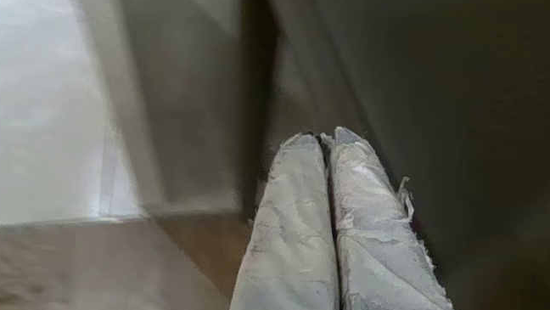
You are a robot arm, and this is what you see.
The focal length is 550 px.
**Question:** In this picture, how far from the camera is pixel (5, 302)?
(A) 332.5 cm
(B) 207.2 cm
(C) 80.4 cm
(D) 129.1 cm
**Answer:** C

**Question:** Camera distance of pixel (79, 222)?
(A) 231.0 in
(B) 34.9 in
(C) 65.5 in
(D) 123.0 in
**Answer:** B

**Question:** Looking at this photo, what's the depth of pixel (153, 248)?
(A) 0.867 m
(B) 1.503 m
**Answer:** A

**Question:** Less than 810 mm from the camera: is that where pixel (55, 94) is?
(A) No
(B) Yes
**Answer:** A

